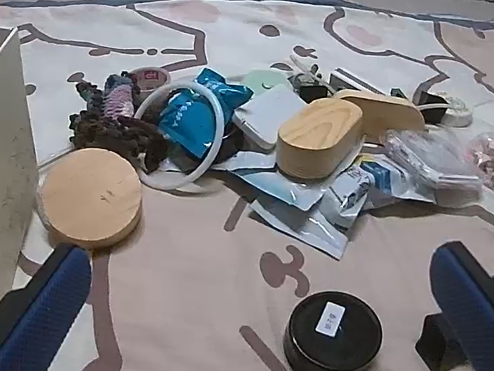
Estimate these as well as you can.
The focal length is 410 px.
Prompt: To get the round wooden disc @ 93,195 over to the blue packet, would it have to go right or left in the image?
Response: Right.

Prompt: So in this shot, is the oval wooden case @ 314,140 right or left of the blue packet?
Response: Right.

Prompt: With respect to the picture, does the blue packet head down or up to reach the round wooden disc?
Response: Down.

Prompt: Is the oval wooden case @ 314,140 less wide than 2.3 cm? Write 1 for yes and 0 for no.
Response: 0

